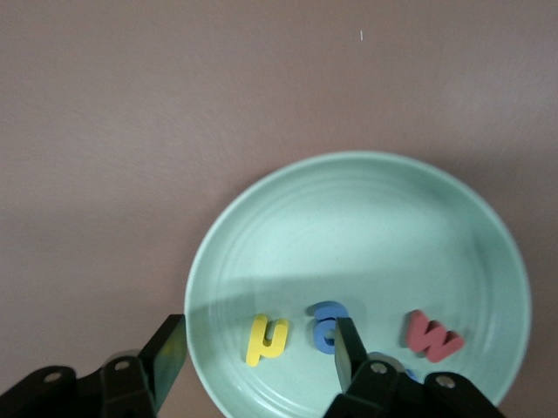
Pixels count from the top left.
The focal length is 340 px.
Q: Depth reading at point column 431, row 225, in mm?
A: ~210 mm.
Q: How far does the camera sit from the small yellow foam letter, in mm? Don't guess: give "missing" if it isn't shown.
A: ~218 mm.
